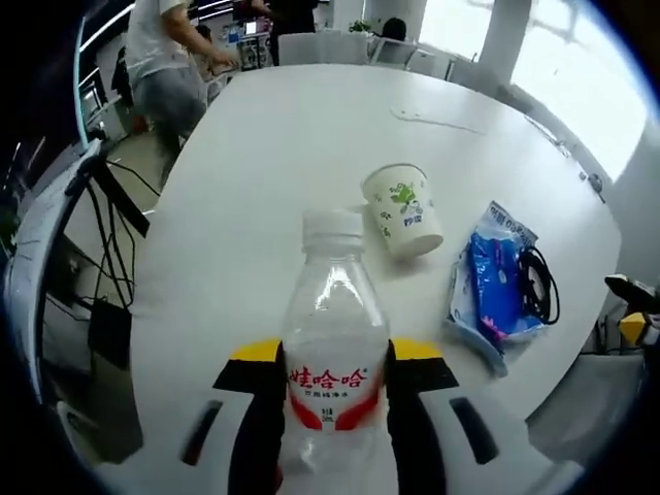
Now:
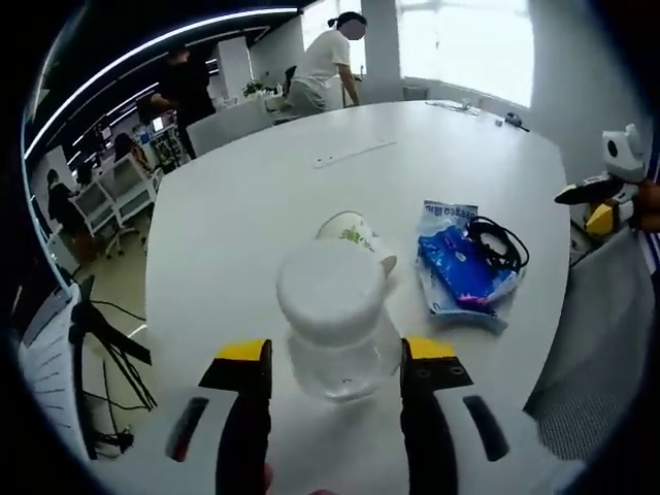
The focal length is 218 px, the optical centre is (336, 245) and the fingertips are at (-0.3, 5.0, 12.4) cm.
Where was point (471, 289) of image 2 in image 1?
[497, 317]
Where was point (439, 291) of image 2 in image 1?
[467, 300]
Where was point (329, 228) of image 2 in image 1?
[385, 174]
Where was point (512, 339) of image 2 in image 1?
[502, 390]
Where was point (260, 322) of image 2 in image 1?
[274, 247]
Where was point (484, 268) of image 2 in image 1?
[516, 303]
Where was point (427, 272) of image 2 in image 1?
[464, 274]
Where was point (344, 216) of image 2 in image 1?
[408, 169]
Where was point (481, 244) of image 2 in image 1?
[526, 277]
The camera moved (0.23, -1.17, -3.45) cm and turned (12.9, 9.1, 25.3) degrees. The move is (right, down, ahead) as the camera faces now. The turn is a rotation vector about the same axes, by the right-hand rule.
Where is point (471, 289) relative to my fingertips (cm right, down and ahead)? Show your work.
Match in image 1: (497, 317)
Lens distortion: too large to triangulate
Depth by eye ≈ 21.7 cm
Right of the camera ≈ 15.9 cm
Down from the camera ≈ 5.2 cm
From the fingertips = (right, down, depth) - fingertips = (15.9, 5.2, 21.7) - (-0.3, 5.0, 12.4) = (16.2, 0.2, 9.3) cm
Between the fingers? no
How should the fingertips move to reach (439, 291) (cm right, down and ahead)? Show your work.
Match in image 1: (467, 300)
Lens distortion: too large to triangulate
Depth by eye ≈ 22.7 cm
Right of the camera ≈ 11.9 cm
Down from the camera ≈ 5.3 cm
From the fingertips = (right, down, depth) - fingertips = (11.9, 5.3, 22.7) - (-0.3, 5.0, 12.4) = (12.2, 0.3, 10.3) cm
Between the fingers? no
